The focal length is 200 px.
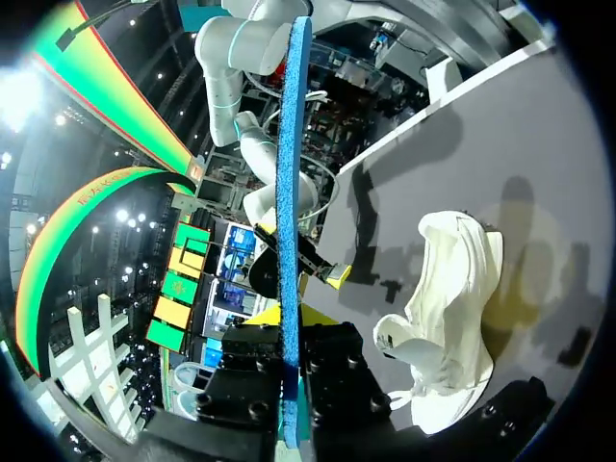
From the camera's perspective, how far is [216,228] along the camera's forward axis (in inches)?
276.17

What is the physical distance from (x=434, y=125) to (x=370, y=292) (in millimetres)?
426

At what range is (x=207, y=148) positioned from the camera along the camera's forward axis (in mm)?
6202

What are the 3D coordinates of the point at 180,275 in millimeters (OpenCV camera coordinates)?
(-4411, 1655, 6396)

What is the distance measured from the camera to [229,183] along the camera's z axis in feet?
7.084

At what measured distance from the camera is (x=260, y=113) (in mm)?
2253

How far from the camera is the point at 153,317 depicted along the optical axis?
5516 millimetres

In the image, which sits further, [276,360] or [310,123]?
[310,123]

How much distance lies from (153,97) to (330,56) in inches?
195.76

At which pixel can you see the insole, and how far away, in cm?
[290,213], 7.0 cm

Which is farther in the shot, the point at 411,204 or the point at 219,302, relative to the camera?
the point at 219,302

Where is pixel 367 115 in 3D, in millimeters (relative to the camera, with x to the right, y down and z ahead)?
(1002, -1753, 2625)

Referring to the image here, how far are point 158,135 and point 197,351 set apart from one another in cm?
700.3

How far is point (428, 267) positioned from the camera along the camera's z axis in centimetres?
22.2

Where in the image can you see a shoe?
(448, 308)

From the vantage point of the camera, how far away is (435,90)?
591 mm

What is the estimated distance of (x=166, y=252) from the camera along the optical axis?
661.1cm

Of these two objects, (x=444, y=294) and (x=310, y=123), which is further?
(x=310, y=123)

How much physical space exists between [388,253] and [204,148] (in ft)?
24.338
